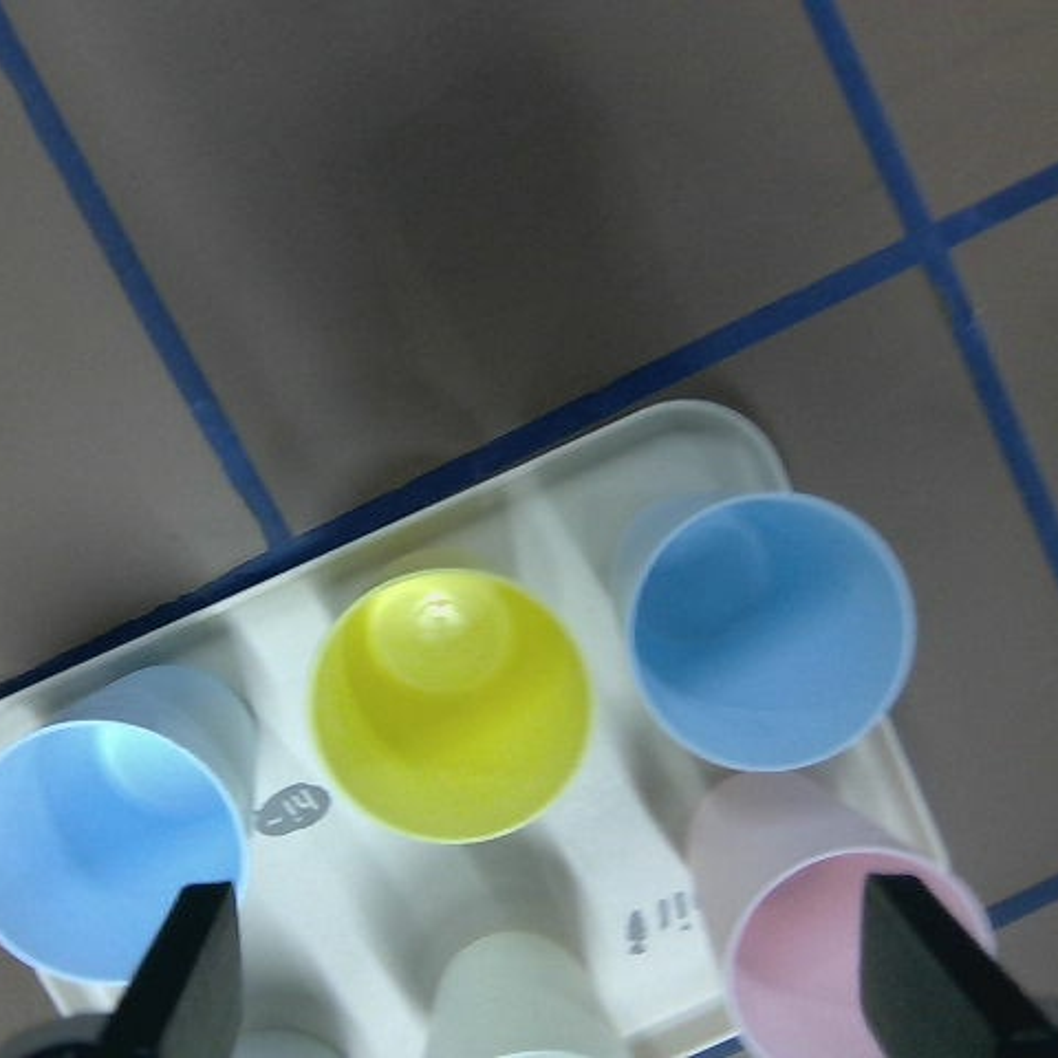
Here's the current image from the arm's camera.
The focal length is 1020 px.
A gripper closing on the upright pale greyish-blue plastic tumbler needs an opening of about 3.4 in.
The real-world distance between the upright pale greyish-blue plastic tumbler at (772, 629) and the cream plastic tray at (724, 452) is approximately 2.4 in.
